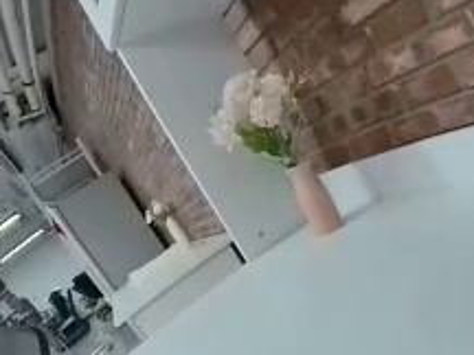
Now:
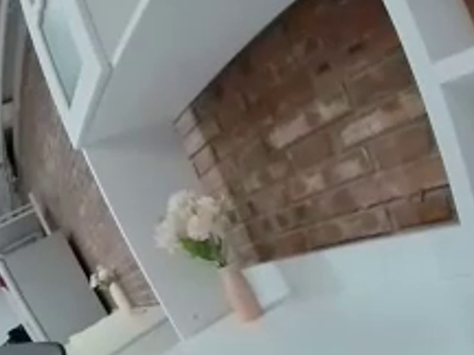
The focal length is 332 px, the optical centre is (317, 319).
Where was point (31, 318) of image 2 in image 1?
[92, 263]
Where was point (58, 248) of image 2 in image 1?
[110, 189]
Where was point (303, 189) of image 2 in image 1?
[388, 71]
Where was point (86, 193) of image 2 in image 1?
[133, 126]
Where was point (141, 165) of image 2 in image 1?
[187, 61]
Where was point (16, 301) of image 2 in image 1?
[76, 248]
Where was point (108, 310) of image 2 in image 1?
[166, 244]
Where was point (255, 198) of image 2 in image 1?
[325, 91]
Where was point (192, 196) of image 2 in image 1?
[253, 75]
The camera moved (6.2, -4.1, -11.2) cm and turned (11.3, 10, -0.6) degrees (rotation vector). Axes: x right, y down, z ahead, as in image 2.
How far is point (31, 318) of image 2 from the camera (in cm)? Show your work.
Match in image 1: (92, 263)
Lens distortion: too large to triangulate
Depth ≈ 200.4 cm
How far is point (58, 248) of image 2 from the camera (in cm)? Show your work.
Match in image 1: (110, 189)
Lens distortion: too large to triangulate
Depth ≈ 214.9 cm
